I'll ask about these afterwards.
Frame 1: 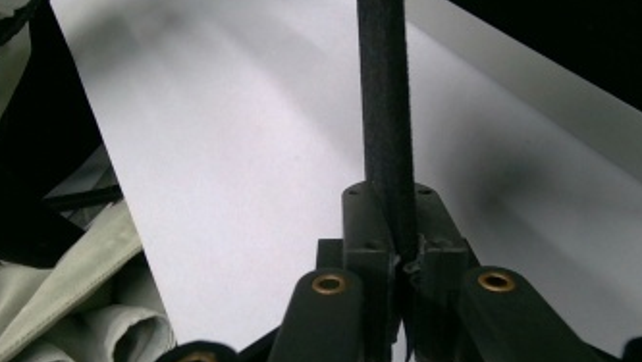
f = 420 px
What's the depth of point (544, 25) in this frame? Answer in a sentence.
The estimated depth of point (544, 25) from the camera is 15.4 cm.
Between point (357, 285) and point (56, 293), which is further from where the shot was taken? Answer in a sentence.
In this photo, of point (56, 293) and point (357, 285), the more distant one is point (56, 293).
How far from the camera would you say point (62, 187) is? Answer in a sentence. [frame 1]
The camera is separated from point (62, 187) by 141.3 cm.
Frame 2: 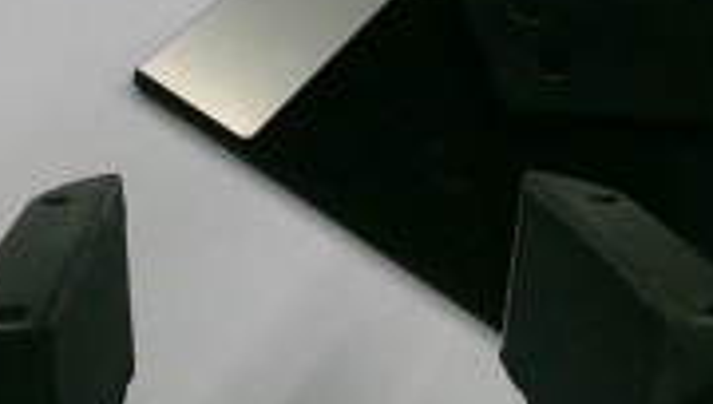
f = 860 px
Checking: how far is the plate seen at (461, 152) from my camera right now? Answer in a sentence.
Relative to the camera, the plate seen at (461, 152) sits at a depth of 19.1 cm.
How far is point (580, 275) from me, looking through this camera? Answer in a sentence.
Along the camera's viewing axis, point (580, 275) is 9.7 cm out.
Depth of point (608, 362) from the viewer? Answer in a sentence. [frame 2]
The camera is separated from point (608, 362) by 9.0 cm.
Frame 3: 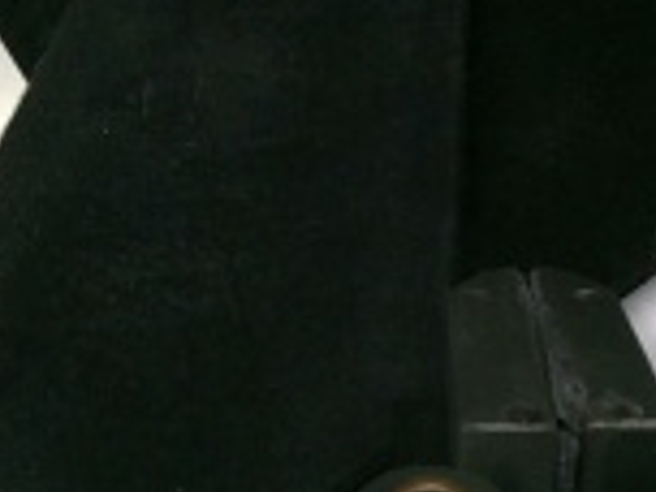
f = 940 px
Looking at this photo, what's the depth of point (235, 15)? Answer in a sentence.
The camera sees point (235, 15) at a depth of 12.5 cm.
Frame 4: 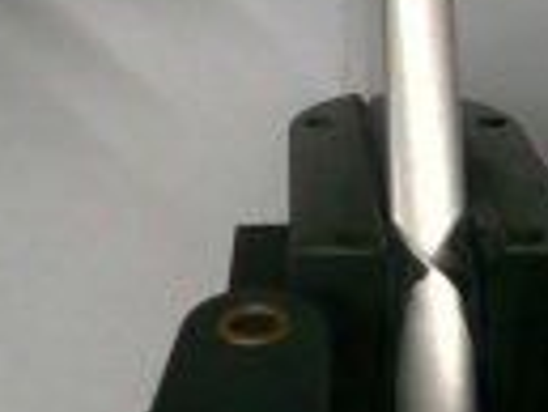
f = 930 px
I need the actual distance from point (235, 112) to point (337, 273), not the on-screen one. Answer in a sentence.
The estimated distance from point (337, 273) to point (235, 112) is 20.3 cm.
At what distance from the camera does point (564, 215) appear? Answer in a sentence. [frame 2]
The depth of point (564, 215) is 10.2 cm.
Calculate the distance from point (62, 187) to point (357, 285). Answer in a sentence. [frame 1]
Between point (62, 187) and point (357, 285), the distance is 158.5 cm.
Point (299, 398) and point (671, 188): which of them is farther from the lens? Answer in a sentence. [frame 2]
From the camera's viewpoint, the farther of point (299, 398) and point (671, 188) is point (671, 188).
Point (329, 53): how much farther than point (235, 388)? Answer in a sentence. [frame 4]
The distance from the camera to point (329, 53) exceeds that to point (235, 388) by 21.0 cm.
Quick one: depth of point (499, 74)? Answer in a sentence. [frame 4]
The estimated depth of point (499, 74) from the camera is 26.1 cm.
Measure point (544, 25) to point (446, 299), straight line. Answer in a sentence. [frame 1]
Point (544, 25) and point (446, 299) sit about 12.9 cm from each other.
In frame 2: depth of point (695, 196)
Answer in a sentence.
The image puts point (695, 196) at a depth of 20.0 cm.
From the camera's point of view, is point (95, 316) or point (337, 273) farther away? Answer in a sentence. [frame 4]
Of point (337, 273) and point (95, 316), the camera is farther from point (95, 316).
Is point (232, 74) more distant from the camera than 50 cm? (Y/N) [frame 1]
N.
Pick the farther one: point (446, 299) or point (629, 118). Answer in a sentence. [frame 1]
Seen from the camera, of point (446, 299) and point (629, 118) the further one is point (629, 118).
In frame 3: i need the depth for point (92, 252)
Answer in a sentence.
Measured from the camera, point (92, 252) is 11.1 cm away.
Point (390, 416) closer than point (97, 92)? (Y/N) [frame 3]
Y.
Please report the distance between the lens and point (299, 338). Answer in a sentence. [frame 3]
The camera is separated from point (299, 338) by 9.9 cm.
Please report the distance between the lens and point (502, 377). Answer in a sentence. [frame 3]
Relative to the camera, point (502, 377) sits at a depth of 7.9 cm.
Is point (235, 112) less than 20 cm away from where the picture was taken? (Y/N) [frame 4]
N.
